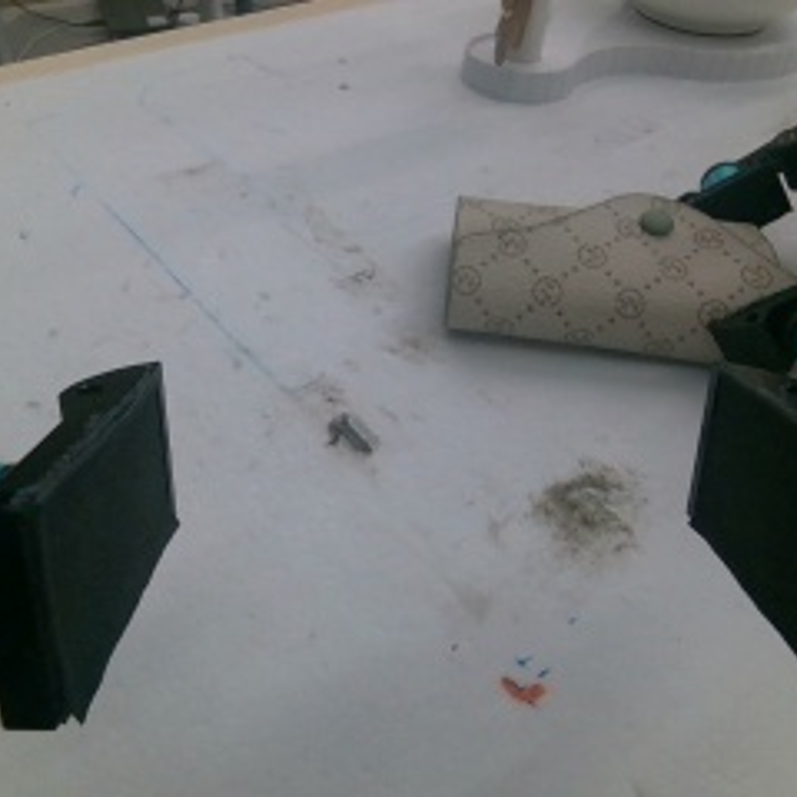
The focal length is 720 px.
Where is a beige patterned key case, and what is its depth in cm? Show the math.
Location: (596, 283)
Edge pixels: (454, 249), (770, 292)
Size in the image = sqrt((770 - 454)**2 + (292 - 249)**2) = 319 px
Real size ~ 9.6 cm
Distance from the camera = focal length * real size / size in the image = 720 * 9.6 / 319 = 21.7 cm
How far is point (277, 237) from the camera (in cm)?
26.9
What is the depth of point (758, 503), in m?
0.091
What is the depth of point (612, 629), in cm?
16.6
